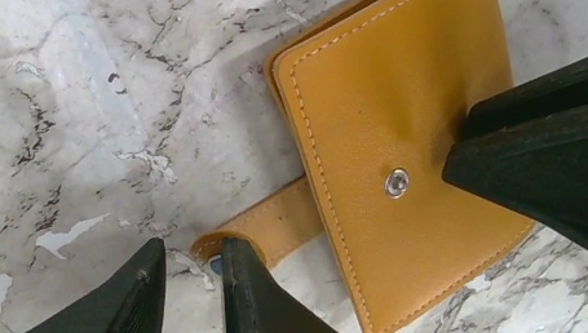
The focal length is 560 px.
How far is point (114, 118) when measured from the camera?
13.8 cm

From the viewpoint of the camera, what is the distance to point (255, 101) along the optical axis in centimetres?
15.6

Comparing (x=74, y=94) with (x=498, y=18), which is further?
(x=498, y=18)

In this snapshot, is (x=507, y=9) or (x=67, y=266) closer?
(x=67, y=266)

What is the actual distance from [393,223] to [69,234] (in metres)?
0.093

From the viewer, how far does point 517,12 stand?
19.2 cm

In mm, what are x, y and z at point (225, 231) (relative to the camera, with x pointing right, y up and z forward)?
(-21, -19, 164)

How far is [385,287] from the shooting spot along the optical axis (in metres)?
0.178

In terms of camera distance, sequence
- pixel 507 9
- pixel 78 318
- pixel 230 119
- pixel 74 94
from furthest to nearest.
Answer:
pixel 507 9 > pixel 230 119 > pixel 74 94 > pixel 78 318

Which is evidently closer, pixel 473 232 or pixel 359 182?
pixel 359 182

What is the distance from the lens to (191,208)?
158 mm

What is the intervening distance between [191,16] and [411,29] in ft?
0.188

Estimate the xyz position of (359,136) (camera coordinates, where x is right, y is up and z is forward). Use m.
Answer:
(0.017, 0.008, 0.154)

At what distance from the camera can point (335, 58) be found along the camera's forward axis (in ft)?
0.466

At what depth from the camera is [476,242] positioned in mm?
193

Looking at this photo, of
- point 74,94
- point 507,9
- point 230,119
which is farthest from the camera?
point 507,9

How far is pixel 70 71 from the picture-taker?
0.129 metres

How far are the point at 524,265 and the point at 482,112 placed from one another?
0.327 ft

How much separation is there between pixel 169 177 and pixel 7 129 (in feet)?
0.144

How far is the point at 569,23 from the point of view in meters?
0.205

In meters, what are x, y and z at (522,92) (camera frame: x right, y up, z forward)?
(0.061, 0.020, 0.162)

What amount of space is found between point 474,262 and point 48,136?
0.142 meters

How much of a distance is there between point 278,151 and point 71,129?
2.34 inches
